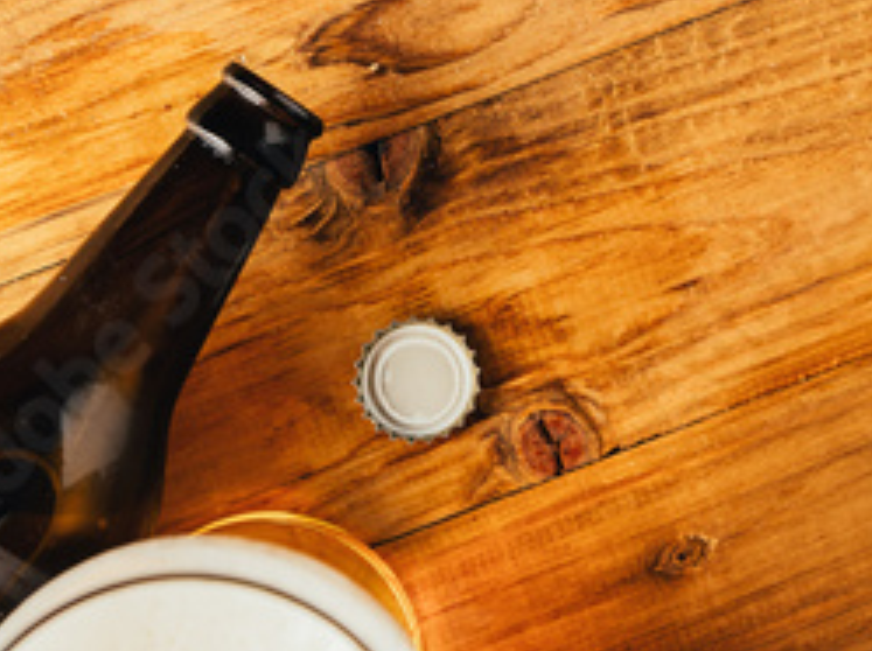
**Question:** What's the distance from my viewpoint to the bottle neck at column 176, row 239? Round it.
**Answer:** 0.56 m.

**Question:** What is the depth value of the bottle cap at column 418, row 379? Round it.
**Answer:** 0.61 m.

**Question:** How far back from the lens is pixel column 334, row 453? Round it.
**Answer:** 0.62 m.

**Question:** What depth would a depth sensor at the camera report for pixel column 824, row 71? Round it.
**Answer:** 0.63 m.

